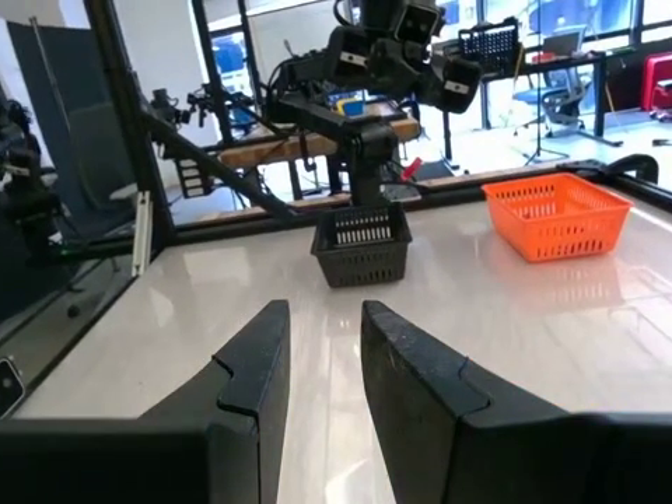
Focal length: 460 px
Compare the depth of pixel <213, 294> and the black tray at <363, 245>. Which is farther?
pixel <213, 294>
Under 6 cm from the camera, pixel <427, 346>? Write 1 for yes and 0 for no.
0
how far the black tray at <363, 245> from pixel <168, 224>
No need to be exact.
about 45 cm
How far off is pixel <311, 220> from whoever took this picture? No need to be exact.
about 84 cm
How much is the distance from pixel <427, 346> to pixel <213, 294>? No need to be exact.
about 59 cm
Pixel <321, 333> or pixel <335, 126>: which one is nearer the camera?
pixel <321, 333>
